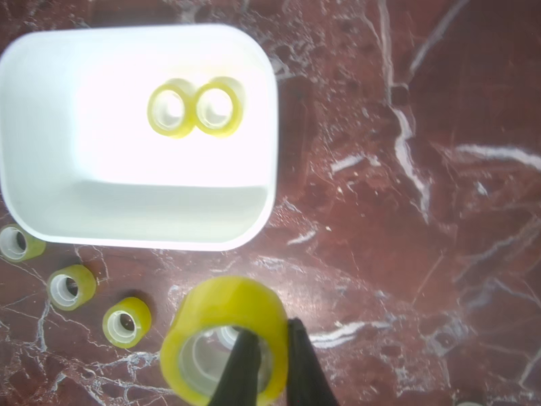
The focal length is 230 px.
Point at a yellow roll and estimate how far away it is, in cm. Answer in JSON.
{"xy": [123, 336], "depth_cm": 26.3}
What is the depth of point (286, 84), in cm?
23.6
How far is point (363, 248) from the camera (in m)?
0.24
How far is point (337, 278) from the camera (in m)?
0.25
